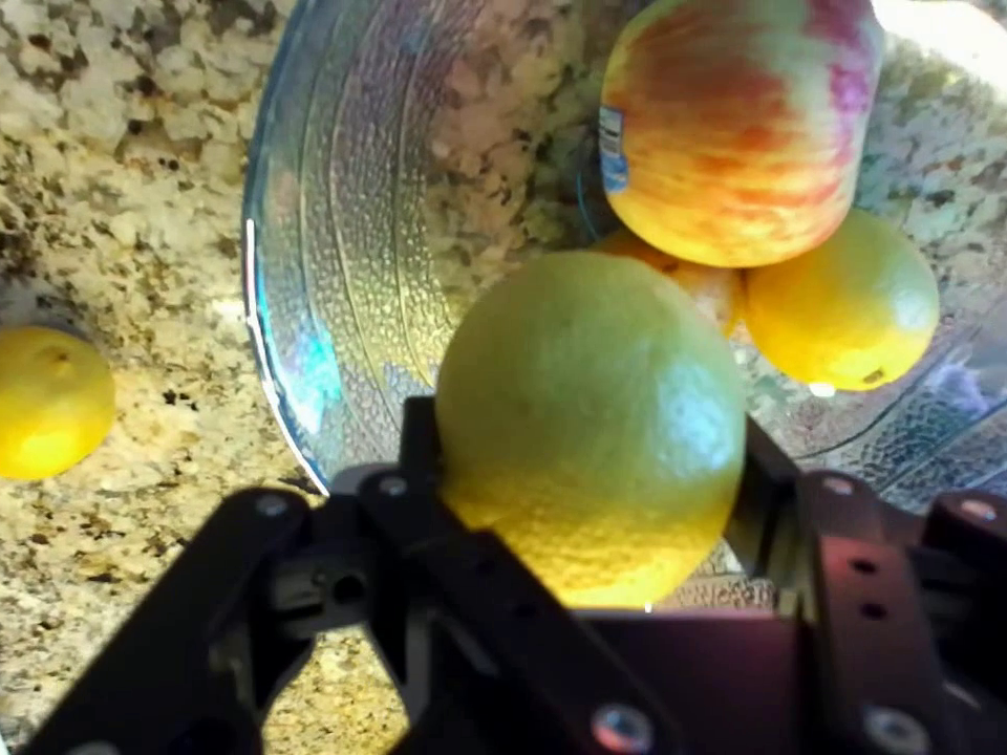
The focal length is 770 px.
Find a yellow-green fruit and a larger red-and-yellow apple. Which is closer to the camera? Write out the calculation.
Yellow-green fruit: at (587, 381), depth ≈ 12.3 cm
Larger red-and-yellow apple: at (742, 77), depth ≈ 18.4 cm
Depths: 12.3 < 18.4
Closer: yellow-green fruit
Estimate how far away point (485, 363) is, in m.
0.131
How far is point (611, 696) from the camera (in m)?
0.073
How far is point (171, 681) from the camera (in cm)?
8.3
